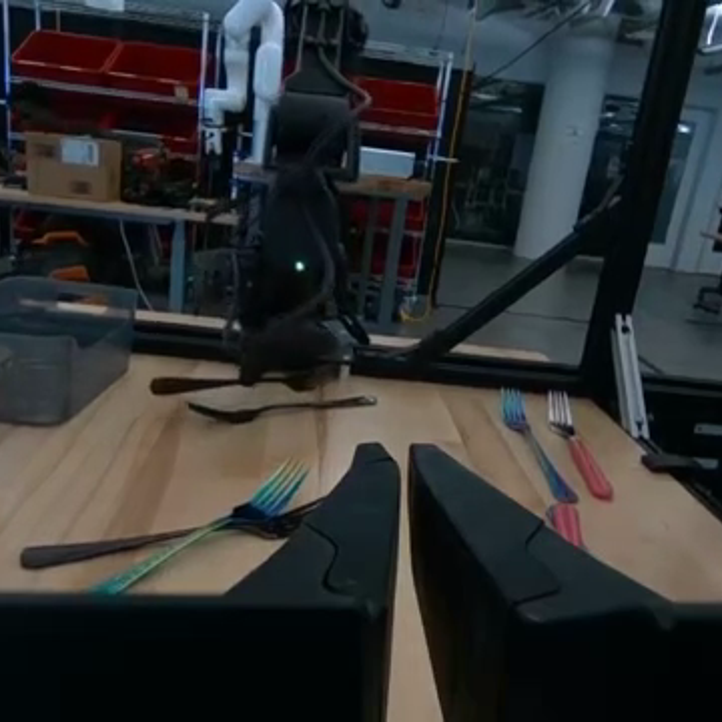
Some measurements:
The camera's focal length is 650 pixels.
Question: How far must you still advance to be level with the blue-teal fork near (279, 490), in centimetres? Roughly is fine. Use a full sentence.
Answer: Only counting the approach direction, the blue-teal fork near (279, 490) is forward of the fingertip plane by 32 centimetres.

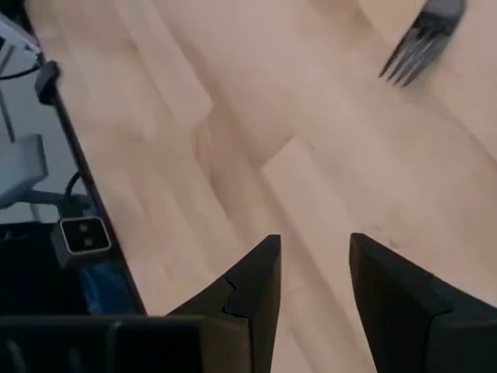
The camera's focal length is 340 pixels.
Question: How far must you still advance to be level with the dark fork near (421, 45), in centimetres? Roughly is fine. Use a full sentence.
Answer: Only counting the approach direction, the dark fork near (421, 45) is forward of the fingertip plane by 13 centimetres.

